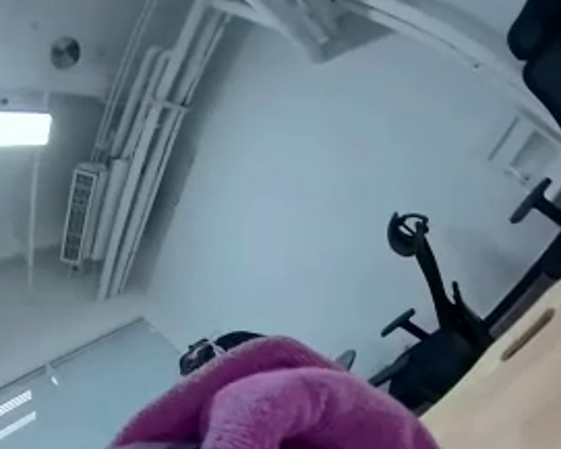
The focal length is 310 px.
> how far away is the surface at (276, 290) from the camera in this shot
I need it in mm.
2407 mm
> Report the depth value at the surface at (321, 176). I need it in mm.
2205 mm
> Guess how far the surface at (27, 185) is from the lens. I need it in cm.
209.6 cm
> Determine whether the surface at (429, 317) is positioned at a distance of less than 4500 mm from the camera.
yes
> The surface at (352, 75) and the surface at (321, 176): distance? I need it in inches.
27.7 in
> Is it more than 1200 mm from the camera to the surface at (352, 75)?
yes
